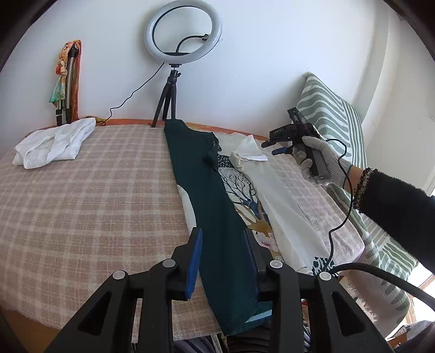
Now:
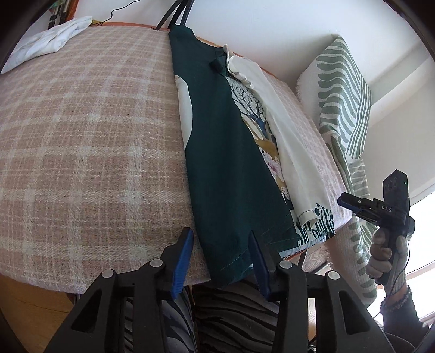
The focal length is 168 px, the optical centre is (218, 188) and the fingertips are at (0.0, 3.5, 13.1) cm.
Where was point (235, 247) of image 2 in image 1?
[238, 306]
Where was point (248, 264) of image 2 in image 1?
[247, 317]
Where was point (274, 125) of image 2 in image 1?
[266, 203]
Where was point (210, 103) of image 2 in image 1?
[207, 205]
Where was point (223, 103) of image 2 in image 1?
[218, 200]
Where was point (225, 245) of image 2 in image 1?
[229, 305]
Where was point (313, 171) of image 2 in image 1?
[308, 230]
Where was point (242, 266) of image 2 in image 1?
[243, 318]
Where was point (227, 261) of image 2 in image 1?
[231, 318]
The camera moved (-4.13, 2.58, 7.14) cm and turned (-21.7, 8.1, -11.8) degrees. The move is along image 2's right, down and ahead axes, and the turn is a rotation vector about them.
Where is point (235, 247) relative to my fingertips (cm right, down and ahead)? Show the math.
Match in image 1: (238, 306)
Lens distortion: too large to triangulate
Estimated depth ≈ 12.6 cm
Right of the camera ≈ 1.3 cm
Down from the camera ≈ 4.7 cm
Offset = (right, down, depth) − fingertips = (1.3, 4.7, 12.6) − (0.0, 3.5, 13.1) = (1.3, 1.2, -0.5) cm
Between the fingers? maybe
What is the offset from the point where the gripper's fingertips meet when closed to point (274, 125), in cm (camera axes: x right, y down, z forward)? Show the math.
Match in image 1: (266, 203)
Lens distortion: too large to triangulate
Estimated depth ≈ 25.8 cm
Right of the camera ≈ 9.4 cm
Down from the camera ≈ -10.7 cm
Offset = (right, down, depth) − fingertips = (9.4, -10.7, 25.8) − (0.0, 3.5, 13.1) = (9.4, -14.2, 12.7) cm
Between the fingers? no
